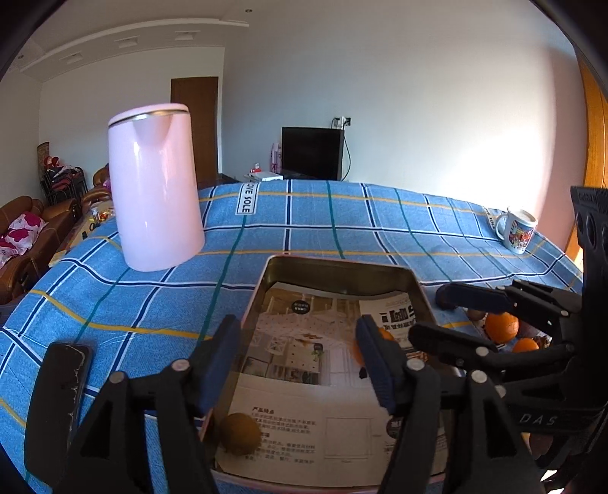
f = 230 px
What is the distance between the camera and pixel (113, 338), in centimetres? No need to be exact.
I'd estimate 17 centimetres.
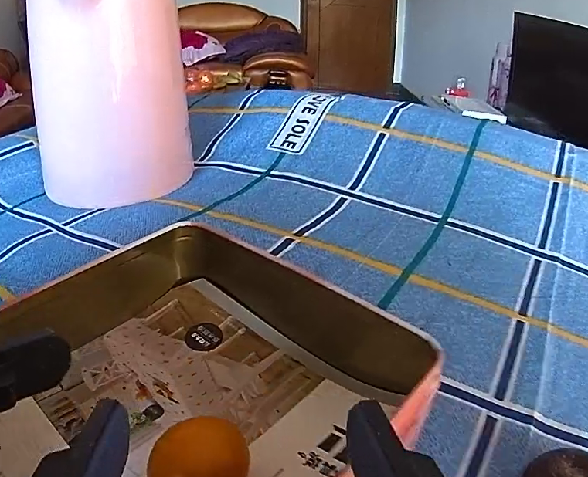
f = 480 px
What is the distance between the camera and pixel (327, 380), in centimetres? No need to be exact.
I'd estimate 21 centimetres.
